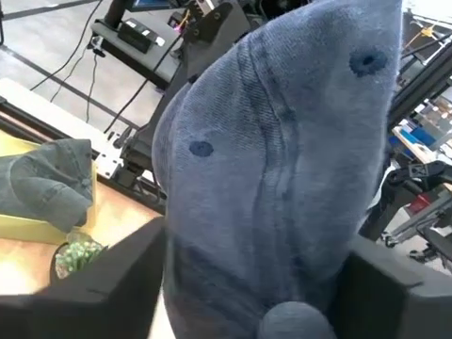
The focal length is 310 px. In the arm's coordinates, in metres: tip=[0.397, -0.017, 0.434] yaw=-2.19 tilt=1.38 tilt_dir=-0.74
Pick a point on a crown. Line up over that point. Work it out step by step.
Crown: at (275, 161)
Where the gripper would land: below the image
Error right in the image ≈ -0.010 m
Error up in the image ≈ -0.012 m (measured in the arm's xy plane; from this camera angle, the point appears above the landing spot)
Image right, in the arm's axes = (cos(yaw), sin(yaw)) = (cos(-2.19), sin(-2.19)) = (-0.580, -0.814)
Image up, in the arm's axes = (-sin(yaw), cos(yaw)) = (0.814, -0.580)
Move = error right × image right + error up × image up = -0.010 × (-0.580, -0.814) + (-0.012) × (0.814, -0.580) = (-0.004, 0.015) m
Goal = tip + move = (0.397, -0.017) + (-0.004, 0.015) = (0.393, -0.002) m
Distance to move = √((-0.004)² + 0.015²) = 0.016 m
Lined up before moving (within 0.02 m)? 0.016 < 0.02, so yes
